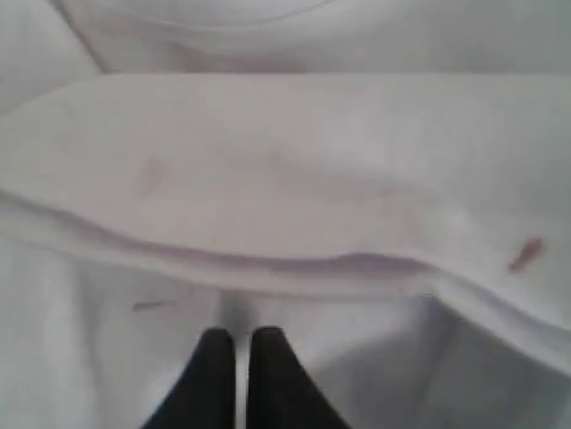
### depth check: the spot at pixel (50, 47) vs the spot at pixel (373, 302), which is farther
The spot at pixel (50, 47) is the more distant one.

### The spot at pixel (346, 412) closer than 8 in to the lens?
yep

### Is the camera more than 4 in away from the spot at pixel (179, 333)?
yep

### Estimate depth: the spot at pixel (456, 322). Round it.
It's roughly 6 in from the lens.

